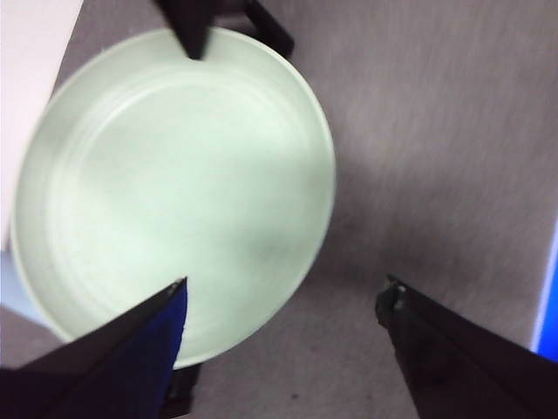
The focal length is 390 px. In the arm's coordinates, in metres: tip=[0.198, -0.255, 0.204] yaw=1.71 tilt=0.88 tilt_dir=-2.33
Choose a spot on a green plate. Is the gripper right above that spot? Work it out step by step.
Green plate: at (174, 192)
Spot straight below the gripper: (461, 317)
Error right in the picture ≈ -0.129 m
Error up in the picture ≈ 0.079 m
Picture right, in the arm's axes = (cos(yaw), sin(yaw)) = (cos(1.71), sin(1.71)) = (-0.139, 0.990)
Picture up, in the arm's axes = (-sin(yaw), cos(yaw)) = (-0.990, -0.139)
Move = error right × picture right + error up × picture up = -0.129 × (-0.139, 0.990) + 0.079 × (-0.990, -0.139) = (-0.060, -0.139) m
Target = tip + move = (0.198, -0.255) + (-0.060, -0.139) = (0.138, -0.394) m
Distance to move = √((-0.060)² + (-0.139)²) = 0.151 m
Lined up (within 0.02 m)? 0.151 ≥ 0.02, so no
